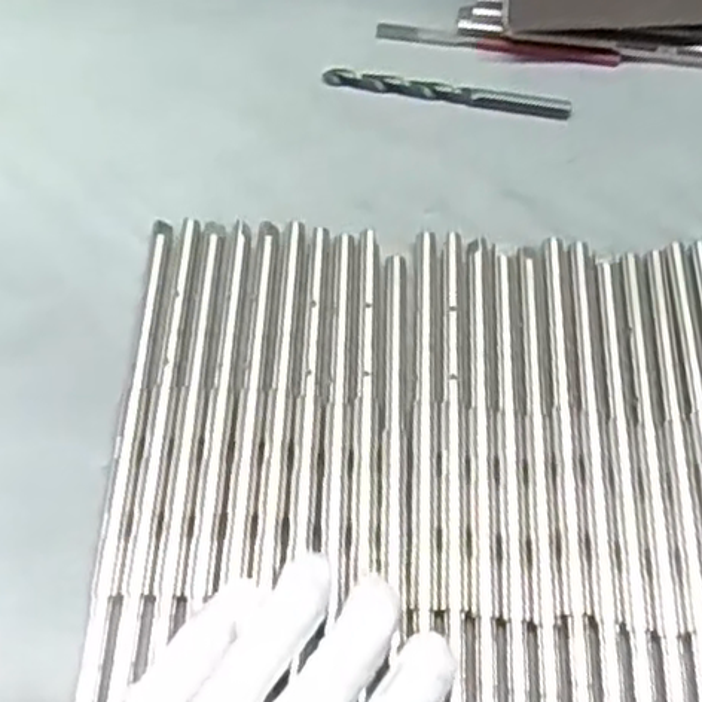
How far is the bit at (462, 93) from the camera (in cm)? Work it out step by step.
Opposite edges: (321, 76), (571, 112)
Real size ≈ 10.7 cm
Size in pixels = √((571 − 321)² + (112 − 76)²) = 253 px
Focal length ≈ 960 px
Depth = focal length × real size ÷ size in pixels = 960 × 10.7 ÷ 253 = 40.6 cm
